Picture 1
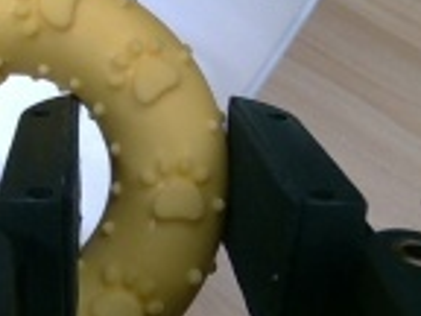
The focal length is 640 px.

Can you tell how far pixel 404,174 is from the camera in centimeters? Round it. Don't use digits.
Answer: thirty-four centimetres
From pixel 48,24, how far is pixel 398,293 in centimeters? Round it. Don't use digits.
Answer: six centimetres
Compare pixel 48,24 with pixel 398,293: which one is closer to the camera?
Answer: pixel 398,293
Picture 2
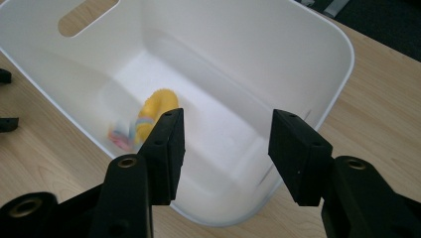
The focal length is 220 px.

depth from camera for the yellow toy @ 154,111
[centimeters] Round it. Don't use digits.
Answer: twenty-nine centimetres
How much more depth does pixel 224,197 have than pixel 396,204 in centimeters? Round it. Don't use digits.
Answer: twenty-one centimetres
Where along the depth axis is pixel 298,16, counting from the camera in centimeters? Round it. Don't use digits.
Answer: eighteen centimetres
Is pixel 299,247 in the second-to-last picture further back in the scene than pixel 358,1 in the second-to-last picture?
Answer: no
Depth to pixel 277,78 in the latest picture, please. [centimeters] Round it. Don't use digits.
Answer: twenty-six centimetres
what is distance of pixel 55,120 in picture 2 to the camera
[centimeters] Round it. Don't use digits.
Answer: thirty centimetres
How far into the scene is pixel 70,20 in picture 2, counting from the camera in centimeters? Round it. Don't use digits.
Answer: thirty-six centimetres
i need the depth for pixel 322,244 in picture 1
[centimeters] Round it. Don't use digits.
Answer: eight centimetres
